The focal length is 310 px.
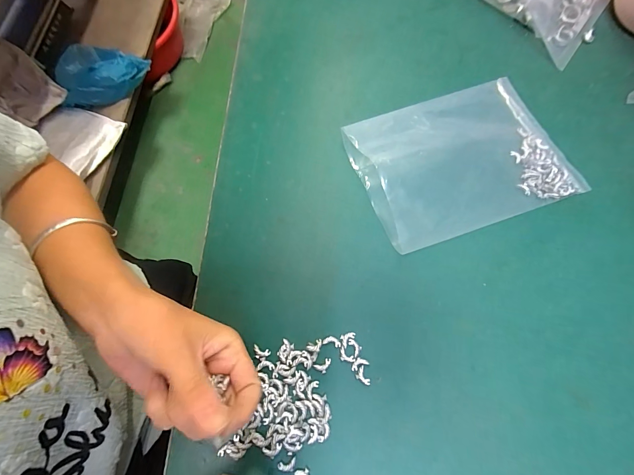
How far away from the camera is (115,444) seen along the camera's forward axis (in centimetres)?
23.9

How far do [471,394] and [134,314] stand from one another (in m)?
0.250

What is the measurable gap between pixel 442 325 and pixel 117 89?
3.693 feet

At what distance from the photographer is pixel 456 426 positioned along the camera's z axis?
233 mm

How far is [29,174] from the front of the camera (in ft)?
0.862

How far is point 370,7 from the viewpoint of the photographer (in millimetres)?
381

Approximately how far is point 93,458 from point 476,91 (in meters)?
0.463

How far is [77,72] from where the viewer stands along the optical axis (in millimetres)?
925

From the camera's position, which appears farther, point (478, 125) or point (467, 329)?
point (478, 125)

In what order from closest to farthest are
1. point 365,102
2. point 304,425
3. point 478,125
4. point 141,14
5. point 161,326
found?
point 161,326 → point 304,425 → point 478,125 → point 365,102 → point 141,14

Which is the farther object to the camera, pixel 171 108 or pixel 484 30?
pixel 171 108

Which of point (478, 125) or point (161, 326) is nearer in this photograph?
point (161, 326)

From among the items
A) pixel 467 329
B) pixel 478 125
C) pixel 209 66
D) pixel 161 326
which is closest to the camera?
pixel 161 326

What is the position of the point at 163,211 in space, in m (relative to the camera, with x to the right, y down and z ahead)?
(-0.547, -0.092, 1.102)

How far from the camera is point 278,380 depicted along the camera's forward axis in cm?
24.3

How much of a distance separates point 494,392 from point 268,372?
6.95 inches

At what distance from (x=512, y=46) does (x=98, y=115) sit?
3.643 feet

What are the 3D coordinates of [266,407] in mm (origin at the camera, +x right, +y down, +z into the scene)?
(-38, 130, 236)

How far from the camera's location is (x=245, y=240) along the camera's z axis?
283 millimetres

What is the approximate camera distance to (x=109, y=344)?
0.650ft

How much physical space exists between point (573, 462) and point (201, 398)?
0.876 feet

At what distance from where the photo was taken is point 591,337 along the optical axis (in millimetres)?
253

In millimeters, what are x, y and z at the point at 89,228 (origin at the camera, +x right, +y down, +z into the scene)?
(-188, -7, 256)
